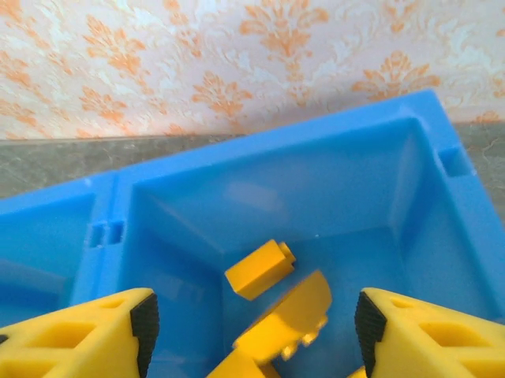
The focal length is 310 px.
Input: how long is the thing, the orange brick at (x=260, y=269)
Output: I make the orange brick at (x=260, y=269) about 4.4 cm.
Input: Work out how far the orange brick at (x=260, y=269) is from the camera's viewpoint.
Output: 19.4 cm.
